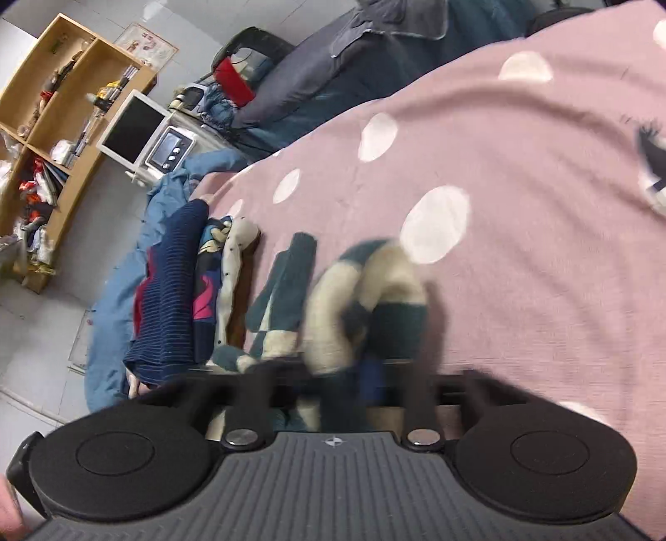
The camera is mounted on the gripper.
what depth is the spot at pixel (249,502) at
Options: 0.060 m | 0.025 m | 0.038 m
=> 0.038 m
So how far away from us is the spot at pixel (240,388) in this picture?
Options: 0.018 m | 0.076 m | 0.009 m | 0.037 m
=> 0.076 m
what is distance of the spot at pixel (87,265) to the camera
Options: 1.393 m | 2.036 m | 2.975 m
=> 1.393 m
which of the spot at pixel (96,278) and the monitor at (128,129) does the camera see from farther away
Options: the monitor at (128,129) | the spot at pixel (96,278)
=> the spot at pixel (96,278)
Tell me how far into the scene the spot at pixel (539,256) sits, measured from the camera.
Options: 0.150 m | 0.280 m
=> 0.150 m
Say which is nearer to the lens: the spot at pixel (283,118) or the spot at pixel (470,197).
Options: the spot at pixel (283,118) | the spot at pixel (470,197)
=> the spot at pixel (470,197)
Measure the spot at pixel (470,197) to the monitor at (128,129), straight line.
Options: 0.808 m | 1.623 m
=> 1.623 m
